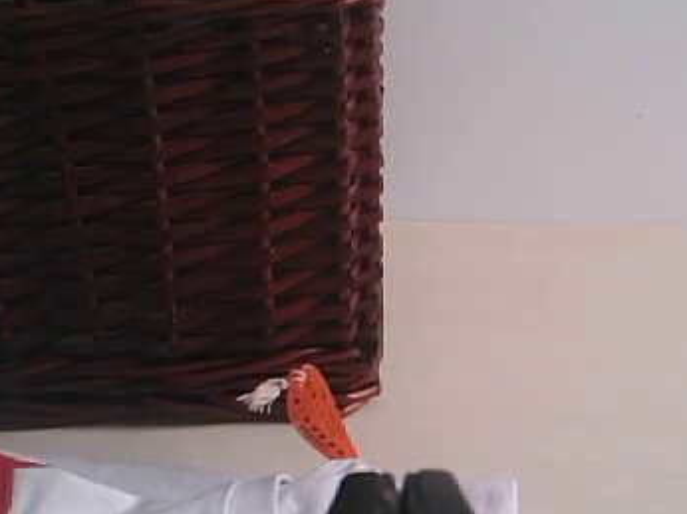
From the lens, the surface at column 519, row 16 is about 0.611 m away.
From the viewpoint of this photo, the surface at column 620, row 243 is 0.642 m away.
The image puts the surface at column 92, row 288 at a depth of 0.452 m.
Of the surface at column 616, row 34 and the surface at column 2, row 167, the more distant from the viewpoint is the surface at column 616, row 34.
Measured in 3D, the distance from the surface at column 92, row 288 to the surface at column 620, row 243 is 0.354 m.
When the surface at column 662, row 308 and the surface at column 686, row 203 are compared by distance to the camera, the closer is the surface at column 662, row 308.
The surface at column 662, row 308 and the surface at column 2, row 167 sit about 0.364 m from each other.
